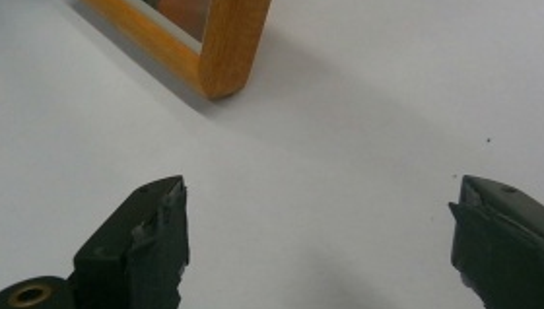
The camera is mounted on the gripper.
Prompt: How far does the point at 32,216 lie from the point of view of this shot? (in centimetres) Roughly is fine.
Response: That's 16 cm.

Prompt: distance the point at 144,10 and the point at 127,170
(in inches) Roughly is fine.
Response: I get 3 in.

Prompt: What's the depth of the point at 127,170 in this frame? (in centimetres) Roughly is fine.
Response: Its depth is about 17 cm.

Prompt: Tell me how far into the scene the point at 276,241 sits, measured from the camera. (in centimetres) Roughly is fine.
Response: 15 cm from the camera.

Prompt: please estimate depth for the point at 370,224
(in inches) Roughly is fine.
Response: Roughly 6 in.

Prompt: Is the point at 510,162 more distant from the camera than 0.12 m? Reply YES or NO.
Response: YES

